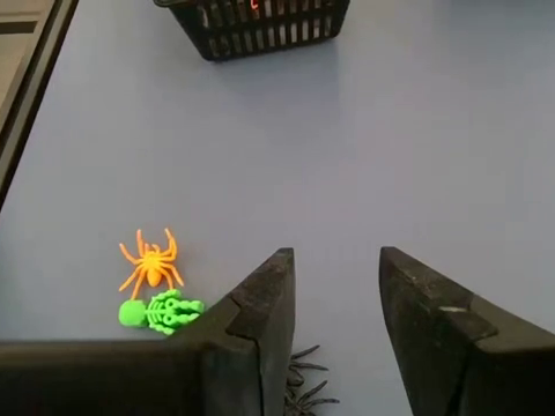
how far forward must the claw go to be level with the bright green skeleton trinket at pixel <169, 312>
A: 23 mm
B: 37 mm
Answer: B: 37 mm
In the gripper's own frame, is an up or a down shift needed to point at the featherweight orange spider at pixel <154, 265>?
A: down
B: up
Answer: A: down
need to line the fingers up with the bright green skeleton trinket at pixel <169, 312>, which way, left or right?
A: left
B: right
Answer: A: left
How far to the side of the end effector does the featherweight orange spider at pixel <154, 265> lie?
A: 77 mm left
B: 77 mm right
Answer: A: 77 mm left
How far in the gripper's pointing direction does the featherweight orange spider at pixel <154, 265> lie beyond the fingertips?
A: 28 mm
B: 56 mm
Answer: B: 56 mm
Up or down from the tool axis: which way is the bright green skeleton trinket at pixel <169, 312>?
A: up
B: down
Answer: B: down
